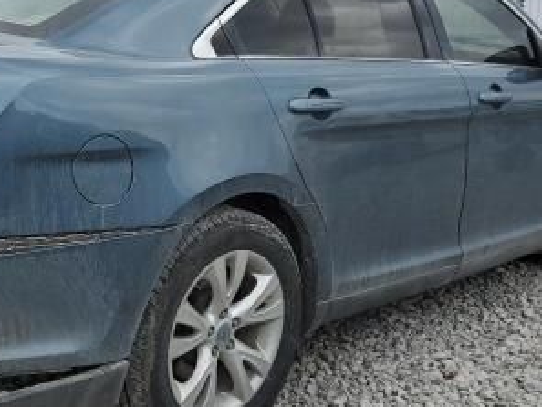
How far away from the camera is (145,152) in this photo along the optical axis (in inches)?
103

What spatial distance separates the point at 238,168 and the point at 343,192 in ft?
1.84

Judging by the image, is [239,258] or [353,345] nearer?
[239,258]

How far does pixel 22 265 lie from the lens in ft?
7.75

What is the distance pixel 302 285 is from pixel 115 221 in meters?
0.89

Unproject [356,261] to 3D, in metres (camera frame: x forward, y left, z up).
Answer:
(3.46, -0.28, -0.19)

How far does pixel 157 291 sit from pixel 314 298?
0.77 metres

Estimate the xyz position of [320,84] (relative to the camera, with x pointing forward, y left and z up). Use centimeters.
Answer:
(325, -15, 37)

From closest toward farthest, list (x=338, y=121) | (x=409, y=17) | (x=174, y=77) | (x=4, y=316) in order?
(x=4, y=316), (x=174, y=77), (x=338, y=121), (x=409, y=17)

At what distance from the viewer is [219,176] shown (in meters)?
2.80

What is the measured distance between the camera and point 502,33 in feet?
14.4

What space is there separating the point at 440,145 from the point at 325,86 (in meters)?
0.68

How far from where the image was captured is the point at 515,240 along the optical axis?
14.6 ft

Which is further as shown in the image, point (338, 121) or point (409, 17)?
point (409, 17)

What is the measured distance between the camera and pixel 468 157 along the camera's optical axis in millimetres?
3933

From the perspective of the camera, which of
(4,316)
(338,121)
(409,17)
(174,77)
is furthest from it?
(409,17)

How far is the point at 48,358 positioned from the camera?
2.46m

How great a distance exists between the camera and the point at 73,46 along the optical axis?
2690mm

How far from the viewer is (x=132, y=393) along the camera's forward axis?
8.86ft

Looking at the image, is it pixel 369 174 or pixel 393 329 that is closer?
pixel 369 174

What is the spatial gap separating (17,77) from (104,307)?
2.02 ft

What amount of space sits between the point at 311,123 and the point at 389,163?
1.49 feet

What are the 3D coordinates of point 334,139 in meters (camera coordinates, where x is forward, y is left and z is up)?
(3.26, -0.20, 0.20)
